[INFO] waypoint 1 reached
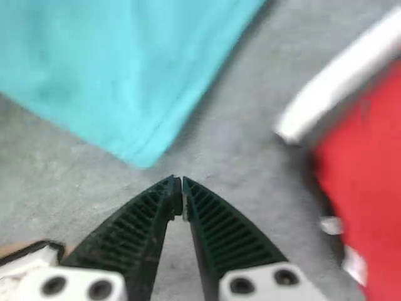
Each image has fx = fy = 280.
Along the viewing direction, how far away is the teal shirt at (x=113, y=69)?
7.0 in
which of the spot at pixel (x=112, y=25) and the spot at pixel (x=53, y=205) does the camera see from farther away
The spot at pixel (x=53, y=205)
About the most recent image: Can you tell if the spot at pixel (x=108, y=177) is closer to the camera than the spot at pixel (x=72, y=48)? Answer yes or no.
No
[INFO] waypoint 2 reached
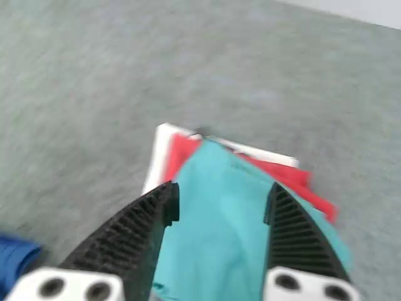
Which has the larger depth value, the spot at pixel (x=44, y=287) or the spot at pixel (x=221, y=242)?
The spot at pixel (x=221, y=242)
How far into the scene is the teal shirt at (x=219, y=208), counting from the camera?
10.2 in
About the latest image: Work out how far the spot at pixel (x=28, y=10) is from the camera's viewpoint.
12.9 in
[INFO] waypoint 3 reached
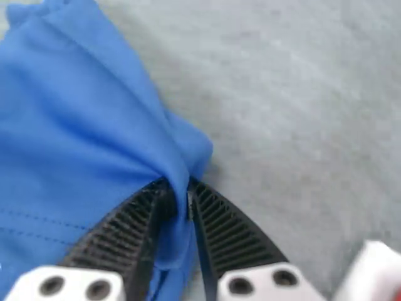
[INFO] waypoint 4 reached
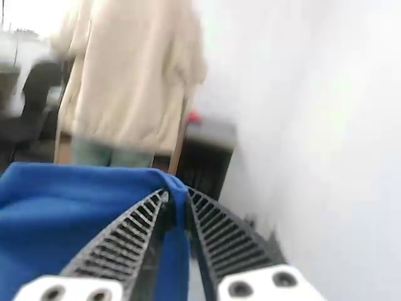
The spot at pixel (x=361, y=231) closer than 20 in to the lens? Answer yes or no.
No
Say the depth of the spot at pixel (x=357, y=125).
40.5 in
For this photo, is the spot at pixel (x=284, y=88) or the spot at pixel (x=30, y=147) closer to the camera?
The spot at pixel (x=284, y=88)
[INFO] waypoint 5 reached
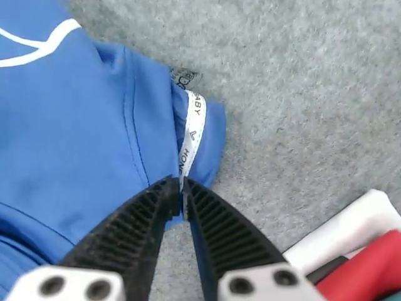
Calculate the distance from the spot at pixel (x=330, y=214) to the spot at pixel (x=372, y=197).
1.1 in
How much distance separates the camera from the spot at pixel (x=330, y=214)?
7.6 in
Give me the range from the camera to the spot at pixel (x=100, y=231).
3.7 in
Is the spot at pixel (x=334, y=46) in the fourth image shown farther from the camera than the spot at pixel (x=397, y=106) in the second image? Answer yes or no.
Yes
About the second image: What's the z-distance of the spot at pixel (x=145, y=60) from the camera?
13.4 in
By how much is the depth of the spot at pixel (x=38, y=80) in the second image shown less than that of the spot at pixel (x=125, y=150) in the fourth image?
28.5 in
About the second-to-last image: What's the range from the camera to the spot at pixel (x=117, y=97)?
38.2 in
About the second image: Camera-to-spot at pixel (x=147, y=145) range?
12.7 in
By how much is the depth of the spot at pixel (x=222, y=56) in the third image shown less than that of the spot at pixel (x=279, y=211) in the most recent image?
1.1 in
